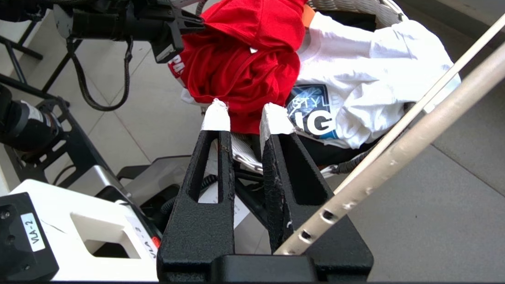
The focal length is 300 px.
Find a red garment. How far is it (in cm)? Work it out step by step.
Location: (254, 19)
Opposite edges: (213, 5), (296, 79)
Span in pixels = √((296 - 213)² + (79 - 5)²) = 111 px
True span ≈ 17.6 cm
Distance from the camera = focal length · true span / span in pixels = 300 · 17.6 / 111 = 47.6 cm
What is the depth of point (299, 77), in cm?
48.5
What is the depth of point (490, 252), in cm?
59.6
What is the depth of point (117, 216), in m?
0.57
